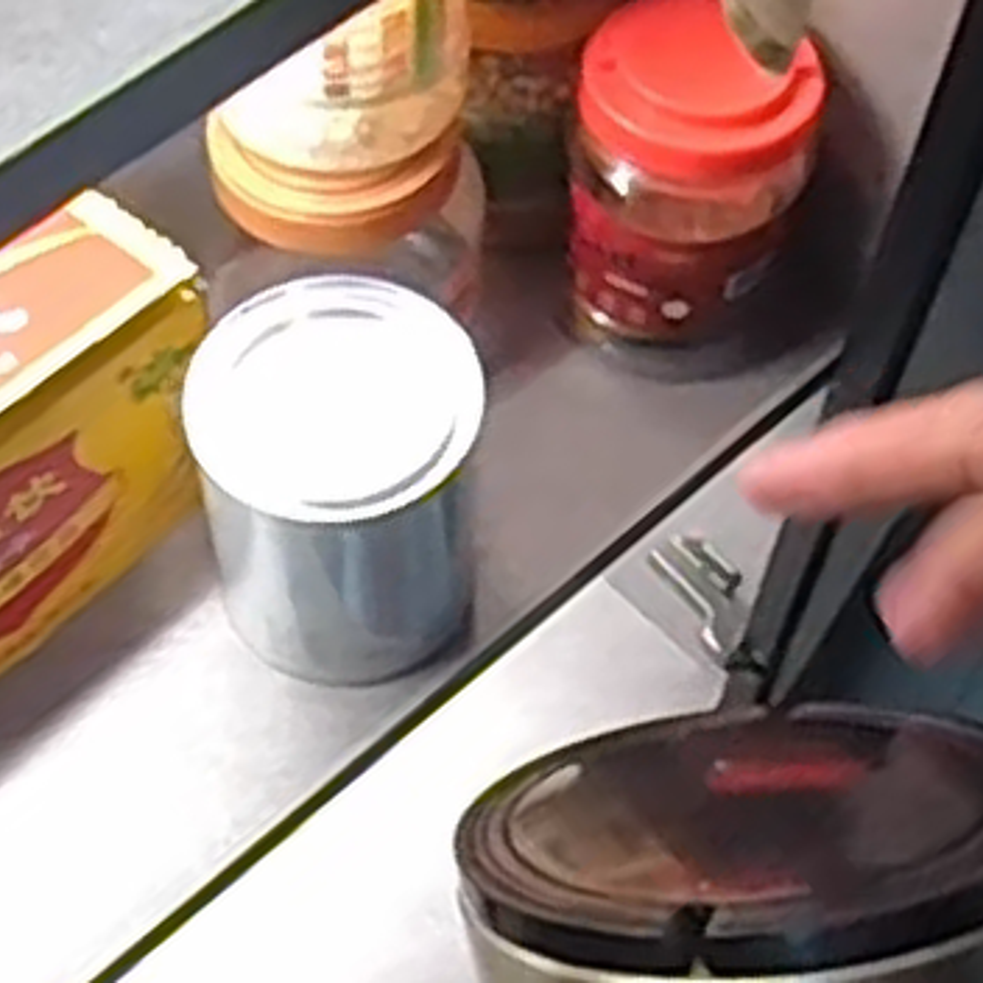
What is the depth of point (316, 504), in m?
0.566
